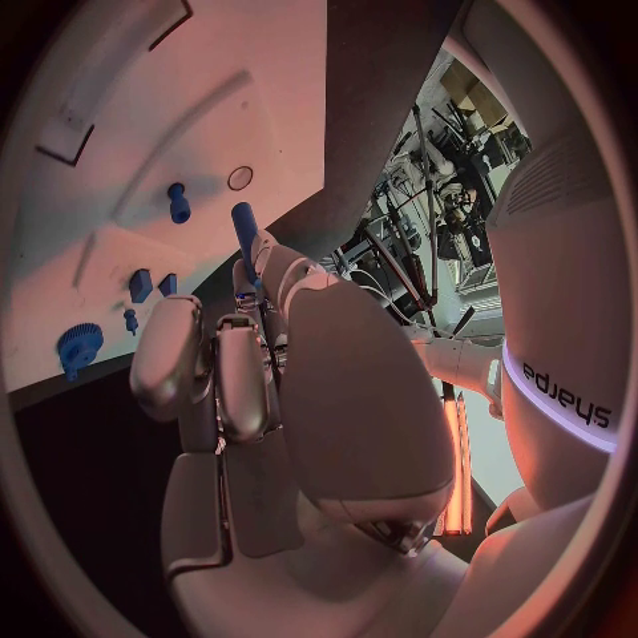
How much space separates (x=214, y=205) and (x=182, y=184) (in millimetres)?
40

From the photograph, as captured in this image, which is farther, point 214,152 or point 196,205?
point 196,205

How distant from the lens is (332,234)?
438mm

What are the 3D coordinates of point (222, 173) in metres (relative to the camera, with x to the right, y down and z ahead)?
(-0.067, -0.084, 0.104)

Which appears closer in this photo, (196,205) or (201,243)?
(196,205)

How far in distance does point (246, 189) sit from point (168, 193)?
70 millimetres

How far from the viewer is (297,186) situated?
18.4 centimetres

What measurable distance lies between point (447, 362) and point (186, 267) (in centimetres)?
50.2

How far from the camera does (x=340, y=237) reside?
508 millimetres

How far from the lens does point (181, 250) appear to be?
0.141 metres

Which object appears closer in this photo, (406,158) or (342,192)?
(342,192)

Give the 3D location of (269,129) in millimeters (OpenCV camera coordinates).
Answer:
(-32, -108, 98)

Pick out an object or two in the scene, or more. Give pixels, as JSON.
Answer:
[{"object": "short blue peg", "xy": [245, 223]}, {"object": "board", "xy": [160, 108]}]

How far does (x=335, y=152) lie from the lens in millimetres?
165

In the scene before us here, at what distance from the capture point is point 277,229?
25.0cm

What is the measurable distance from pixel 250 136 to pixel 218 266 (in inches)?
6.50

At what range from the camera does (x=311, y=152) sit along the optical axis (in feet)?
0.482

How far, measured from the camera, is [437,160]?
4.610 ft
